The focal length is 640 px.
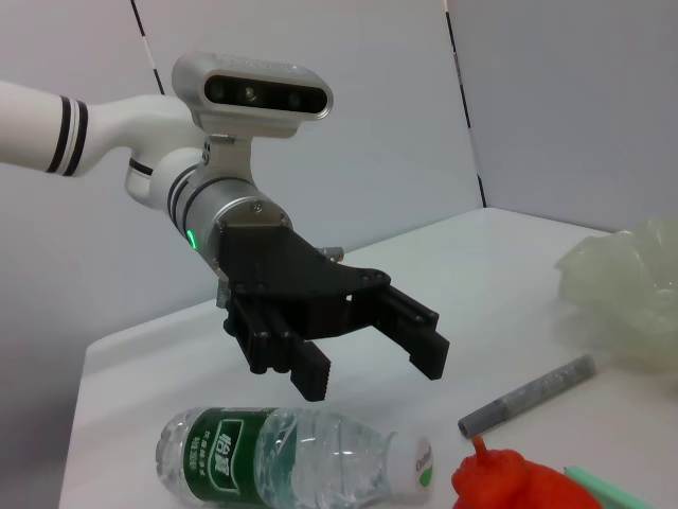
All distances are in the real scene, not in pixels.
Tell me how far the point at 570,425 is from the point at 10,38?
715 mm

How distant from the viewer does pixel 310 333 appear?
1.055ft

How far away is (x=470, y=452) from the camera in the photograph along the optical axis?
0.407m

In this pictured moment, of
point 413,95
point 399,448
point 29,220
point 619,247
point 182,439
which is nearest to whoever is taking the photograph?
point 399,448

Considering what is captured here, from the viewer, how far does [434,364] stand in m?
0.313

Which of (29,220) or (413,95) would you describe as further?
(413,95)

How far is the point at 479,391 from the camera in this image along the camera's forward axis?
474mm

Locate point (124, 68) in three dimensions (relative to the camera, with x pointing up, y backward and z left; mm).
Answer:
(228, -785, 269)

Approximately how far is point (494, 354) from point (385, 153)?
1.474 feet

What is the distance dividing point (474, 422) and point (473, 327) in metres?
0.173

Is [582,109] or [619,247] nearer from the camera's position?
[619,247]

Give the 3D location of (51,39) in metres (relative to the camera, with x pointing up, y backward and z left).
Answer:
(0.252, -0.753, 0.342)

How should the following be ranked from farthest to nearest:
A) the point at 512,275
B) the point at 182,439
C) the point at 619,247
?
the point at 512,275, the point at 619,247, the point at 182,439

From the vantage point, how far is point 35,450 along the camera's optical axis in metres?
0.845

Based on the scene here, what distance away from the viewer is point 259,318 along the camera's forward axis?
301 millimetres

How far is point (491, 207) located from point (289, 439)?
65.2cm

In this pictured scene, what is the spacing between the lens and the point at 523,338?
0.536m

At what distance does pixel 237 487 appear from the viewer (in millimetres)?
386

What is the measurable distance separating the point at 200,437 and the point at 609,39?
0.539 metres

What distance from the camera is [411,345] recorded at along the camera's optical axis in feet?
1.067

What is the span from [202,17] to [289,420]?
1.912ft

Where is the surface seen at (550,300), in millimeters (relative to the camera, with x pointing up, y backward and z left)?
(-41, -596, -189)

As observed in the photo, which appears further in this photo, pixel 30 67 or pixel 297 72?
pixel 30 67
